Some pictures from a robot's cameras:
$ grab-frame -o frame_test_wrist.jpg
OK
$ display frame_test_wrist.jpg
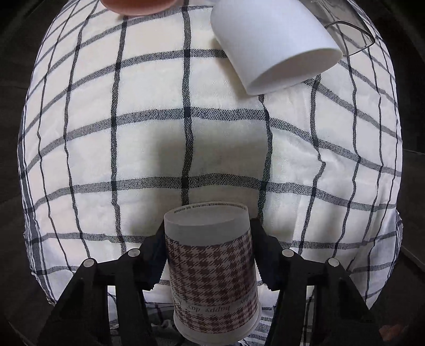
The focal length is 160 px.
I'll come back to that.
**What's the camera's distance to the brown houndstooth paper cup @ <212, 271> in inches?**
About 2.9 inches

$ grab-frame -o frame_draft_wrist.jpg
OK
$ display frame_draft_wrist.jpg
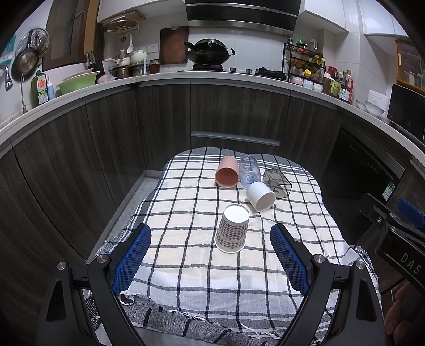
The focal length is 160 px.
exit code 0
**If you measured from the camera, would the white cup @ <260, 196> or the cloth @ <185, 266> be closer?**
The cloth

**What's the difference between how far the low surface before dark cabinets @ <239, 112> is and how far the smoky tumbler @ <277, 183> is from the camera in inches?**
About 16.3 inches

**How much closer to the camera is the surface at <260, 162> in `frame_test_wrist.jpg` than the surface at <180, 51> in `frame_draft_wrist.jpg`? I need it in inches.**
39.0 inches

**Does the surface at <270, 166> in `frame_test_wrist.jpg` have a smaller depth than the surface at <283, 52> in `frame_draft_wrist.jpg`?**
Yep

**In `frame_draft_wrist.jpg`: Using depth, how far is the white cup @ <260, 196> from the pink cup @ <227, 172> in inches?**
About 5.8 inches

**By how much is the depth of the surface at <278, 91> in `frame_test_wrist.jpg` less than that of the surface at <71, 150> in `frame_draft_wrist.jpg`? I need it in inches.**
15.4 inches

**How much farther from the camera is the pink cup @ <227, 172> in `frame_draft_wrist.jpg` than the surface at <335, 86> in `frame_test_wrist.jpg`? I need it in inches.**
16.3 inches

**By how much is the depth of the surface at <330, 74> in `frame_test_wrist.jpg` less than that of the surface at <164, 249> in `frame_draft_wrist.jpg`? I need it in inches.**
9.2 inches

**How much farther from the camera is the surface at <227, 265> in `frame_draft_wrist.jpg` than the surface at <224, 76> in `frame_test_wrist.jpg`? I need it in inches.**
8.1 inches

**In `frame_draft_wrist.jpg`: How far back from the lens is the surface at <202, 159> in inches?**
About 25.7 inches

